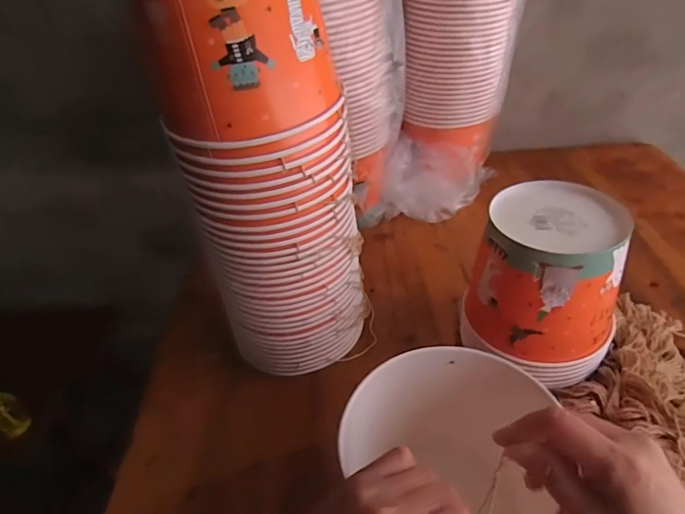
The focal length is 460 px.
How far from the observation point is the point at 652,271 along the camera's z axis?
2.018 feet

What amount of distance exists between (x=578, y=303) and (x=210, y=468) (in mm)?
387

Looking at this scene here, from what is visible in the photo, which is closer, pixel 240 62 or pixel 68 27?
pixel 240 62

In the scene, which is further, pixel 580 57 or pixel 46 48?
pixel 46 48

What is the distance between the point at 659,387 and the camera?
17.33 inches

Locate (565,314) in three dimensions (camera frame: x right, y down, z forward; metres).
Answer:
(0.215, 0.056, 0.440)

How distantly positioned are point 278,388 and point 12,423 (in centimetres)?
51.8

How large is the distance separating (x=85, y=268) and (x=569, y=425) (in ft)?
3.567

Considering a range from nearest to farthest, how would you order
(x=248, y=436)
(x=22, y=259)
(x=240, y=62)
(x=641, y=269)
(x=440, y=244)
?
(x=240, y=62), (x=248, y=436), (x=641, y=269), (x=440, y=244), (x=22, y=259)

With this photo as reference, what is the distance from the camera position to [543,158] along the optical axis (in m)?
0.903

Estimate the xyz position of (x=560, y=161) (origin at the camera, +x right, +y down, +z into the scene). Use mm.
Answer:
(421, -184, 892)

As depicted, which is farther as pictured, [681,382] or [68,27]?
[68,27]

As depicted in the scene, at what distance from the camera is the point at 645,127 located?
0.898 m

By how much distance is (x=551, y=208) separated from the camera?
47.4 cm

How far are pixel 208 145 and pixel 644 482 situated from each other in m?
0.363

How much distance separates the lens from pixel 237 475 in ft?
1.463

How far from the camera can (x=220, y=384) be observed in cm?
49.5

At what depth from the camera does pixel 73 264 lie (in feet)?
3.471

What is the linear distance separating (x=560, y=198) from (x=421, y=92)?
11.96 inches

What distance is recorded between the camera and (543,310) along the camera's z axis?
44.1 cm

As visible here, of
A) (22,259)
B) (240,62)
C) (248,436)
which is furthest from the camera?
(22,259)

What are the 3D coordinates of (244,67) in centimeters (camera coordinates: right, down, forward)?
(-7.0, -13.5, 33.5)

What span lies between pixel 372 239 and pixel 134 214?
728 mm
